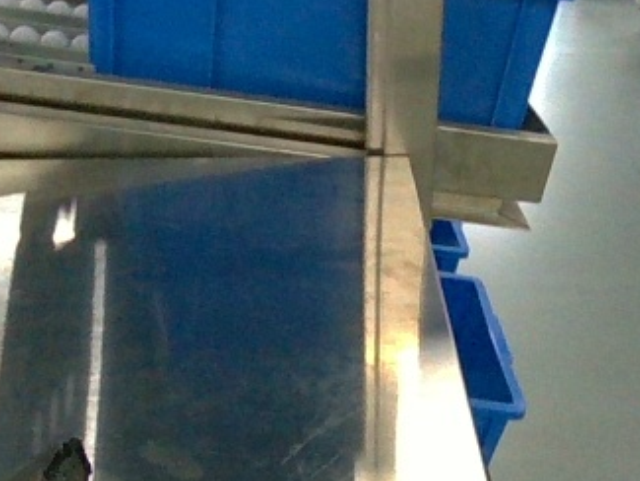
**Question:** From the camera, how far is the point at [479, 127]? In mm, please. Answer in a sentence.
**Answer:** Seen from the camera, the point at [479, 127] lies at a depth of 818 millimeters.

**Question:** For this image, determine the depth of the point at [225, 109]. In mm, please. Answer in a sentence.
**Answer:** The camera is separated from the point at [225, 109] by 783 millimeters.

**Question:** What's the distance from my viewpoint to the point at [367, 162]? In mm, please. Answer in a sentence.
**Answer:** The range from the camera to the point at [367, 162] is 746 millimeters.

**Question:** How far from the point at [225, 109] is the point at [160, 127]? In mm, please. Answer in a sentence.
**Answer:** The vector from the point at [160, 127] to the point at [225, 109] has a length of 65 millimeters.

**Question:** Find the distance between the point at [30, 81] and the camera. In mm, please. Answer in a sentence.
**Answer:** In camera coordinates, the point at [30, 81] has a depth of 777 millimeters.

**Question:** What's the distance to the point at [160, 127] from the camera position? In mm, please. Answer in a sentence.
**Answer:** The distance from the camera to the point at [160, 127] is 773 millimeters.

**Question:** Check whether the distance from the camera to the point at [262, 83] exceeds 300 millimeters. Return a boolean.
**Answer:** True

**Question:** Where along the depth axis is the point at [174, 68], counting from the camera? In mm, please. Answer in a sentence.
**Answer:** The scene depth at the point at [174, 68] is 824 millimeters.

